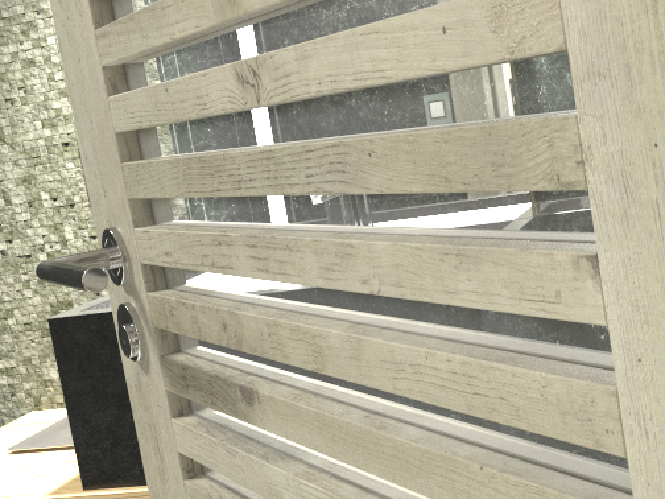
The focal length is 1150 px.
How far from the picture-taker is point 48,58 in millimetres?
2745

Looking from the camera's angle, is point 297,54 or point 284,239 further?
point 284,239

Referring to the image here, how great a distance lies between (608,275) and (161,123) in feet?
1.95

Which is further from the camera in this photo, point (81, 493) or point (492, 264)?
point (81, 493)

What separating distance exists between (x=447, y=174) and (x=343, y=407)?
0.28 metres

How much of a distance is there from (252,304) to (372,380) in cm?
24

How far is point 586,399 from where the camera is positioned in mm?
561

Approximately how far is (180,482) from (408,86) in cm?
66

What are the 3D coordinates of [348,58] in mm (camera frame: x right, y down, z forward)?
(11, -117, 706)

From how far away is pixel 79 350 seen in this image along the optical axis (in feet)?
6.96

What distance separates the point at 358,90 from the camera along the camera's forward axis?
0.75m

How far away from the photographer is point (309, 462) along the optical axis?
95 cm

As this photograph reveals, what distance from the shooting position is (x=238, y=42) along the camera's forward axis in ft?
2.96

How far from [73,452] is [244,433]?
4.84 ft

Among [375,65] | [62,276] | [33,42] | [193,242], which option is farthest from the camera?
[33,42]

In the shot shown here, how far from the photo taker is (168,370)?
46.3 inches

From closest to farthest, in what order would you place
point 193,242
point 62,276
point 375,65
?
point 375,65, point 193,242, point 62,276

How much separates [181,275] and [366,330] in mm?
393

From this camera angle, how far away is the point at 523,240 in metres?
0.61

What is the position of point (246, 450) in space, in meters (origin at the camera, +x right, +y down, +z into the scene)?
(-0.07, 0.18, 1.03)

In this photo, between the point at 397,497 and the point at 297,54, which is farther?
the point at 397,497

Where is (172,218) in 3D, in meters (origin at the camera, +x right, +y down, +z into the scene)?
(-0.15, -0.03, 1.13)

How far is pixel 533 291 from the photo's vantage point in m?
0.58
